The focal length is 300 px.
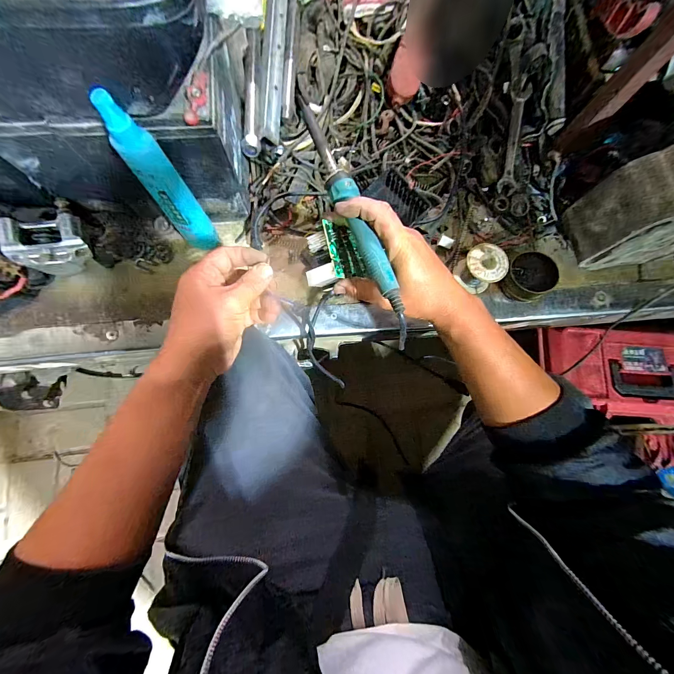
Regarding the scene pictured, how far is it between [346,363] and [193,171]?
0.486 m

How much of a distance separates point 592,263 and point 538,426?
11.69 inches

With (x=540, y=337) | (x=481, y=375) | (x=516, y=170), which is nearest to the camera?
(x=481, y=375)

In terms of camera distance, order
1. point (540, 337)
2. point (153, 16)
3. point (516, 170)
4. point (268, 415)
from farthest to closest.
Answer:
1. point (540, 337)
2. point (516, 170)
3. point (268, 415)
4. point (153, 16)

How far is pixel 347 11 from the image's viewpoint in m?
0.469

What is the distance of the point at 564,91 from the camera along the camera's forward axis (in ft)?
1.376

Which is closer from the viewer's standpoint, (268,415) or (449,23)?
(268,415)

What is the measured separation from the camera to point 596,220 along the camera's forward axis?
378 mm

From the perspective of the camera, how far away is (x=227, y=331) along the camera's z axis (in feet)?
0.827

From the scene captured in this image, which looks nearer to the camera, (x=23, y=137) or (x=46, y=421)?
(x=23, y=137)

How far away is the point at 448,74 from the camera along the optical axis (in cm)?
42.9

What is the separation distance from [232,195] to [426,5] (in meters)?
0.402

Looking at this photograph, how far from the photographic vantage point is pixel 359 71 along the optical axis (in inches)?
17.71

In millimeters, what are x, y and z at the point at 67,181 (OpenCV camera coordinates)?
(-316, -182, 348)

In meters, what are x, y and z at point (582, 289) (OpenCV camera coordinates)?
(0.363, -0.070, 0.439)

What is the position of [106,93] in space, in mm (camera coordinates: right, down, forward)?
(-184, -194, 238)

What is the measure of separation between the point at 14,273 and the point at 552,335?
0.875 metres

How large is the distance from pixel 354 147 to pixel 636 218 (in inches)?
14.25

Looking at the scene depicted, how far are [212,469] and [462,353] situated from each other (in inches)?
10.76

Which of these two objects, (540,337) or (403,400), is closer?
(540,337)

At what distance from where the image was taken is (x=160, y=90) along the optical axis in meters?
0.244

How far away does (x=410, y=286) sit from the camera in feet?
0.888

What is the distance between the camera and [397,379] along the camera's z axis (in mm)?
722
